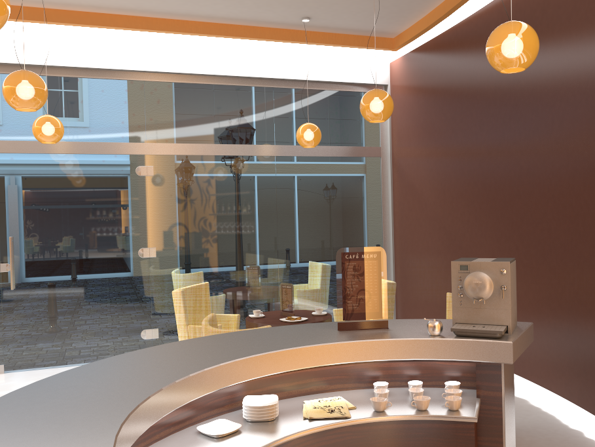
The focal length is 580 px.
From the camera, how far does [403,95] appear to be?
7743mm

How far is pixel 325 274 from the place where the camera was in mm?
7883

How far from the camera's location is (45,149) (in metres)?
6.78

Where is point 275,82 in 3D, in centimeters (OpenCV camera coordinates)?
(-28, -186, 766)

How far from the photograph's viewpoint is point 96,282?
22.8 ft

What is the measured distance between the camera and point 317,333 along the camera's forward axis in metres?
2.83

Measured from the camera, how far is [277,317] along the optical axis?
5.84 meters

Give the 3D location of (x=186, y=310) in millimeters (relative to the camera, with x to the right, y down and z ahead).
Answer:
(-1065, 831, 5577)

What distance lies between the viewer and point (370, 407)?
257 cm

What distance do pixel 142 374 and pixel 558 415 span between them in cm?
385

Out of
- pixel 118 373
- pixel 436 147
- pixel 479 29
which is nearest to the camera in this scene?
pixel 118 373

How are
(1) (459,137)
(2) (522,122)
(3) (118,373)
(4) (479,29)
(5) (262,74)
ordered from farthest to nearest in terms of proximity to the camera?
(5) (262,74), (1) (459,137), (4) (479,29), (2) (522,122), (3) (118,373)

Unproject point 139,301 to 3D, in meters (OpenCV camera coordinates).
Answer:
(-1.93, 0.96, 7.12)

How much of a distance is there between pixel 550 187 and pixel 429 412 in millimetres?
3149

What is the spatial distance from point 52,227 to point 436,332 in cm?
544

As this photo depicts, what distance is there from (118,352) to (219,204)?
219 centimetres

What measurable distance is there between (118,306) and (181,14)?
3.49 meters

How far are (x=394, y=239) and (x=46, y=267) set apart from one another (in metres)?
4.48

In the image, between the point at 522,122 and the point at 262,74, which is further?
the point at 262,74

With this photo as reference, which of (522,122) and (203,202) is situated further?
(203,202)

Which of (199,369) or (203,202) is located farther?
(203,202)

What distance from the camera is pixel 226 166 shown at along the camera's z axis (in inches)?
294

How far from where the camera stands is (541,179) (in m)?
5.08
